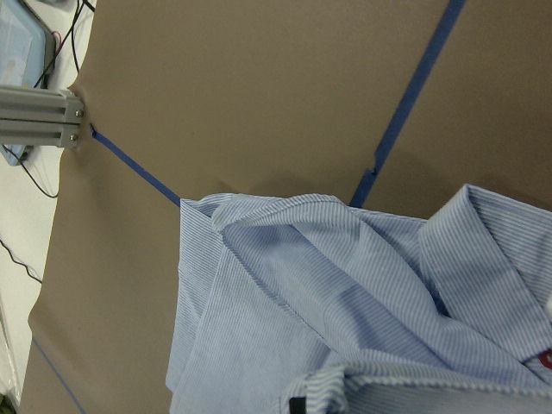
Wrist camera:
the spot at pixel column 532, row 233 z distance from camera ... 0.237 metres
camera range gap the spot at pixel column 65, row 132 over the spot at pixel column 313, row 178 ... 0.178 metres
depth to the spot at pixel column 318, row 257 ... 0.319 metres
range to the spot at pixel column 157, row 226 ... 0.446 metres
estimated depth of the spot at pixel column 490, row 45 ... 0.245 metres
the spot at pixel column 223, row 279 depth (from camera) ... 0.389 metres
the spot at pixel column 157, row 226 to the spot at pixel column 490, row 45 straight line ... 0.355 metres
